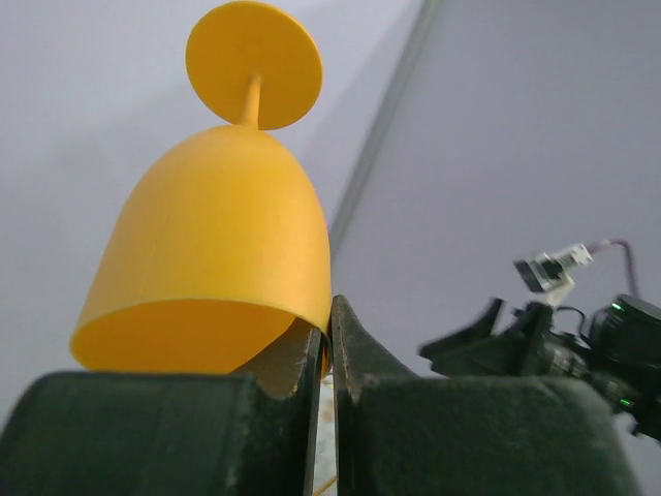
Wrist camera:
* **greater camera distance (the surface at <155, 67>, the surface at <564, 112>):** The surface at <564, 112>
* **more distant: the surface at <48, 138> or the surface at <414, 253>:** The surface at <414, 253>
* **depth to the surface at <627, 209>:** 70.2 centimetres
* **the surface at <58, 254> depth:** 47.8 centimetres
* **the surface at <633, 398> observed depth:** 38.7 centimetres
